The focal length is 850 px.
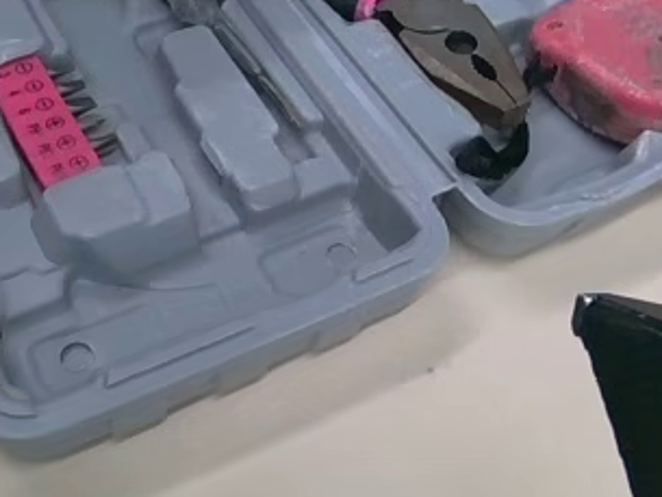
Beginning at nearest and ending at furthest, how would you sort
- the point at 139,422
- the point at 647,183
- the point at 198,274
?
the point at 139,422 → the point at 198,274 → the point at 647,183

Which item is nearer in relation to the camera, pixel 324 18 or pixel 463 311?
pixel 463 311

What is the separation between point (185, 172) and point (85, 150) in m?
0.027

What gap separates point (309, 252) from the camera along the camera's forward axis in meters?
0.216

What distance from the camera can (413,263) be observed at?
206 millimetres

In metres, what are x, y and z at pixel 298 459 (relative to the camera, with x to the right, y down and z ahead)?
(-0.007, 0.046, 0.188)

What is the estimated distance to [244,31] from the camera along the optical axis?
251 millimetres

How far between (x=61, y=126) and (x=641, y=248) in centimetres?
15.5

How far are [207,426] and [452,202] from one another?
0.085 m

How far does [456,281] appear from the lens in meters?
0.224

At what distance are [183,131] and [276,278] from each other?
0.053 metres

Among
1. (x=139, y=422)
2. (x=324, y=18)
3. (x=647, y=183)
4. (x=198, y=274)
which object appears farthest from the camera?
(x=324, y=18)

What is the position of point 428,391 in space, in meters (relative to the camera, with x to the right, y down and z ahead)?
(0.022, 0.033, 0.201)

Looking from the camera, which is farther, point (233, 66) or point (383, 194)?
point (233, 66)

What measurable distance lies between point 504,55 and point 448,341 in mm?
91

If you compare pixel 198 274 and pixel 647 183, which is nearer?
pixel 198 274

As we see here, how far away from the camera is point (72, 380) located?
18.8 cm

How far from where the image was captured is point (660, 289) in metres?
0.232

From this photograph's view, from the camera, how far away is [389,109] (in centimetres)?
23.8

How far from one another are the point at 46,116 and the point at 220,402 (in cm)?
9.1

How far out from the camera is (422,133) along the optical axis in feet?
0.764

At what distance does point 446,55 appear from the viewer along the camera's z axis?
252 millimetres

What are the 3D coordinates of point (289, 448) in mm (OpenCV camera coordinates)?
(-9, 44, 189)
